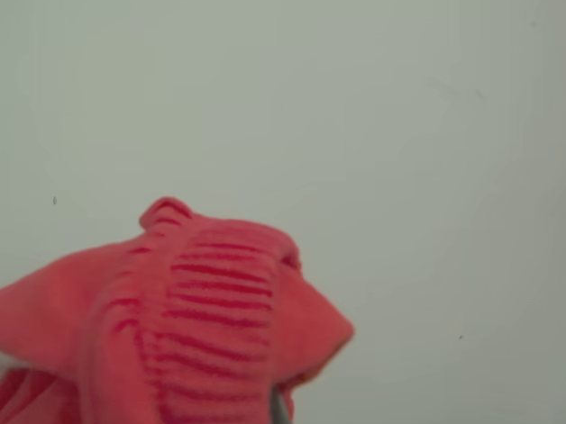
how far apart the spot at (413, 284) and the spot at (225, 71)
(in centimeters) Answer in a sentence.
As the crow flies, the spot at (413, 284) to the spot at (225, 71) is 32.2cm.

closer one? the spot at (431, 253) / the spot at (212, 68)
Answer in a sentence.
Between the spot at (431, 253) and the spot at (212, 68), the lens is nearest to the spot at (212, 68).

From the camera, how far is the spot at (101, 220)? (in centimeters) Answer in a sentence.
The spot at (101, 220) has a depth from the camera of 42.7cm.

Depth check: is the spot at (246, 47) in front of the spot at (413, 284) from the camera's point of view?
yes

